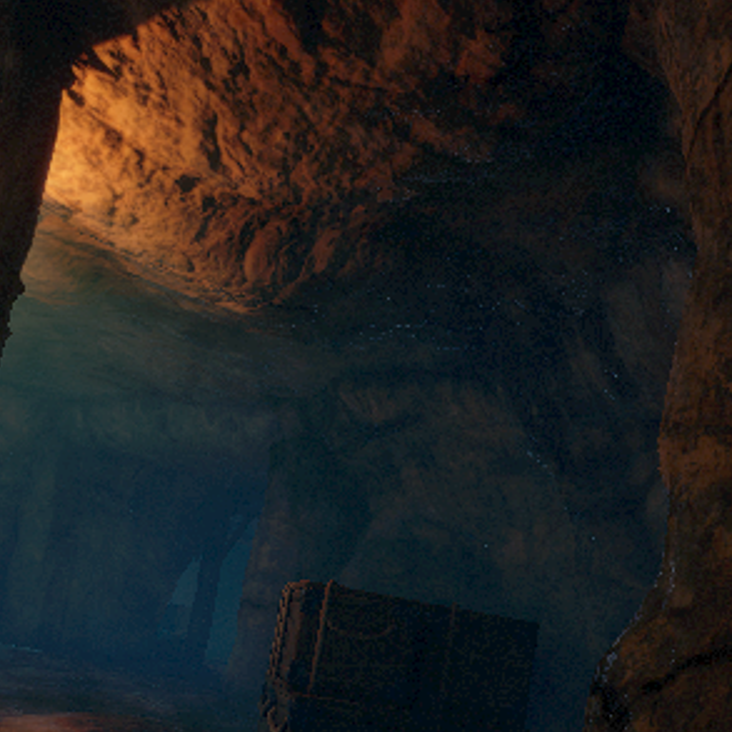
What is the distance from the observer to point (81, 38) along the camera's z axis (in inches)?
220

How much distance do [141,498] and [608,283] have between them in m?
13.3

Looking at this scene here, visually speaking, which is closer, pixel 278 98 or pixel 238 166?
pixel 278 98

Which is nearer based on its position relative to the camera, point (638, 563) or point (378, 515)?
point (638, 563)

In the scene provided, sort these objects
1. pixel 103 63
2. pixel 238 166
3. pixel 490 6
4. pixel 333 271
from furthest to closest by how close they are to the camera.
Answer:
pixel 333 271, pixel 238 166, pixel 103 63, pixel 490 6

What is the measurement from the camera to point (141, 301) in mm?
10630

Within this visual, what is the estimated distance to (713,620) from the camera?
2.50 meters

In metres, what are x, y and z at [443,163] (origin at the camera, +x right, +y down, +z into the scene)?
(0.56, -1.40, 6.28)

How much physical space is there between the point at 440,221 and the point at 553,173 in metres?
1.24

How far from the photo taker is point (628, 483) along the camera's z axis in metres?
9.47

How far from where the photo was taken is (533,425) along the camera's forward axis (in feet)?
32.9

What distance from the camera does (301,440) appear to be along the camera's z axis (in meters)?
13.8

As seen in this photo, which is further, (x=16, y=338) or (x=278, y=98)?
(x=16, y=338)

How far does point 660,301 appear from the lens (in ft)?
25.2

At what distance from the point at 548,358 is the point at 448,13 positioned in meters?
5.34

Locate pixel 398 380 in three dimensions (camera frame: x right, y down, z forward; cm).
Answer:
(46, 28, 1153)

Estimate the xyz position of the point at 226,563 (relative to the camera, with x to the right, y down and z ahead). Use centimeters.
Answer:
(-458, 648, 2531)

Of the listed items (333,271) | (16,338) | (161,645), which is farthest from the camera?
(161,645)

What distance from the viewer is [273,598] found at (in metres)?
12.9

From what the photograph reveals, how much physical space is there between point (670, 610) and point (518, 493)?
8.79m

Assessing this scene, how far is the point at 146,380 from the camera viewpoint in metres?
14.6

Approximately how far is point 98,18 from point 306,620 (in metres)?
4.35

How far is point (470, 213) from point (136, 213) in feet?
9.53
